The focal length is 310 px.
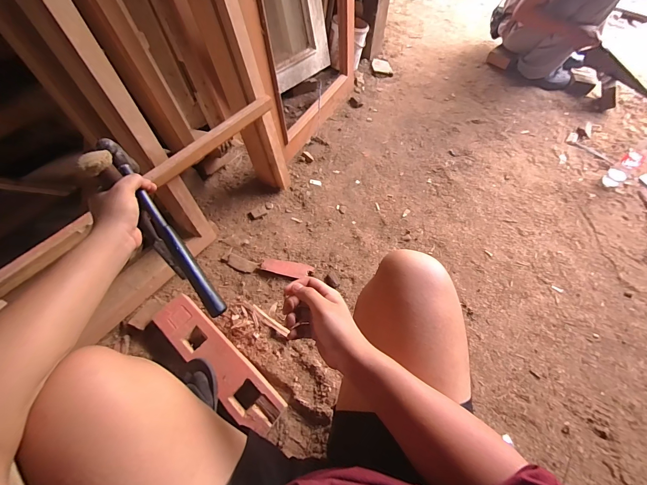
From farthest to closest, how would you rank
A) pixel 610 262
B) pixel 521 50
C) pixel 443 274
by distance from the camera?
pixel 521 50, pixel 610 262, pixel 443 274

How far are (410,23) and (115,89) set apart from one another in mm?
1793

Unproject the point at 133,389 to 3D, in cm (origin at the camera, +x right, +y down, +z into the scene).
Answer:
(-21.2, 16.4, 34.7)

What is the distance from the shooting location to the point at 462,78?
1527mm

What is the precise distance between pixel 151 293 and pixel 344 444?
0.640m

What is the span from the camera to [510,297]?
944 mm

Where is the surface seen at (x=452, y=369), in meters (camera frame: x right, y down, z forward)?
(0.179, 0.176, 0.433)

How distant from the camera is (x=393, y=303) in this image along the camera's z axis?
1.530ft

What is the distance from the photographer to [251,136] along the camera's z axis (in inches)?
37.93

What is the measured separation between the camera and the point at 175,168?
0.719 metres

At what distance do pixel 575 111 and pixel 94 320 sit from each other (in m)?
2.008

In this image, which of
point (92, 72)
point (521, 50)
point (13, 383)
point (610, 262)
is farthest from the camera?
point (521, 50)

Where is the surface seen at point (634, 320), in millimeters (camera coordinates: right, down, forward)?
(903, 228, 905)

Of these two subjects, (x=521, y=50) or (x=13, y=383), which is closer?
(x=13, y=383)

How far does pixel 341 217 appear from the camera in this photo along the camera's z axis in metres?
1.092

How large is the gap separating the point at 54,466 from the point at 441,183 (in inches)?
48.04

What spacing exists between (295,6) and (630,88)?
1.555 metres

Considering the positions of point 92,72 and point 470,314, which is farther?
point 470,314

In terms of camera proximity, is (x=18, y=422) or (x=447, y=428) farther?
(x=447, y=428)

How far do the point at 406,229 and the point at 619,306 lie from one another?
0.660m

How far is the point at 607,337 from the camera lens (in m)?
0.878

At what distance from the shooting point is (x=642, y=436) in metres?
0.736

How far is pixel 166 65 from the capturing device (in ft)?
3.270
